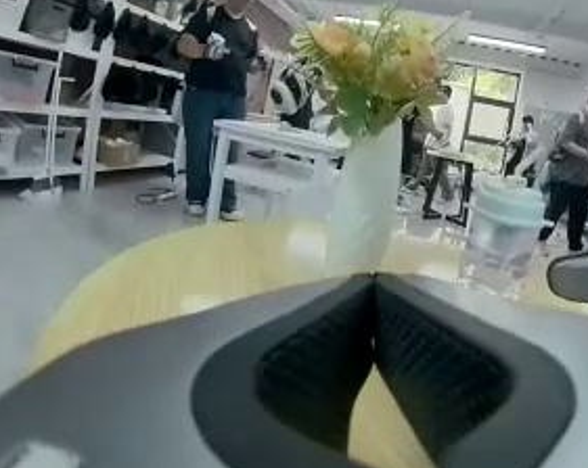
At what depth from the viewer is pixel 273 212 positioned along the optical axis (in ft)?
7.42

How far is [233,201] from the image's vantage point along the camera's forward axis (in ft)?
8.10

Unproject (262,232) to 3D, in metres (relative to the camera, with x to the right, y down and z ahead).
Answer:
(-0.049, -0.001, 0.512)

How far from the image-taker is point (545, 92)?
12.398 ft

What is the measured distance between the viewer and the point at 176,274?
360 millimetres

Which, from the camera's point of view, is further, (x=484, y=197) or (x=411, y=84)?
(x=484, y=197)

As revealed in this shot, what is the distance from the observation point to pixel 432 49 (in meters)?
0.25

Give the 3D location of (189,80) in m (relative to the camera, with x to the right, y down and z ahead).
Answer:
(-0.765, -1.000, 2.012)

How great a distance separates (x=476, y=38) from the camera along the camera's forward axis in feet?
11.65

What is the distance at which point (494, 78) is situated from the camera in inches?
151.87

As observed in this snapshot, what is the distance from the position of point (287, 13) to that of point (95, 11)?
11.315 ft

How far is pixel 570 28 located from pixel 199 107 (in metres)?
4.83

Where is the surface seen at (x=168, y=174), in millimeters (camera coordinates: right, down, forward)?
(-1333, -567, 3335)

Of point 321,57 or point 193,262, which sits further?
point 193,262

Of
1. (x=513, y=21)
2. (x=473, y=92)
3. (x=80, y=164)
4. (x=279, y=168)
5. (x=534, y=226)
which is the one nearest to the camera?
(x=534, y=226)

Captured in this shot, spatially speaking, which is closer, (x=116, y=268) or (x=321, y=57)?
(x=321, y=57)

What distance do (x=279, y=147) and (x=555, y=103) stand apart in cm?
519.4

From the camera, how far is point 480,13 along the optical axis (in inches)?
123.98

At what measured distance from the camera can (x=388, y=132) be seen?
0.31m

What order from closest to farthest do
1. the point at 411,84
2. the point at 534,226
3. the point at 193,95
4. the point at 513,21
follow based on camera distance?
1. the point at 411,84
2. the point at 534,226
3. the point at 193,95
4. the point at 513,21

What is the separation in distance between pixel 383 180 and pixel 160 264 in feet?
0.87

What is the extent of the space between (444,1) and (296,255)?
470.1 cm

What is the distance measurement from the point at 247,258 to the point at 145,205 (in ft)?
7.82
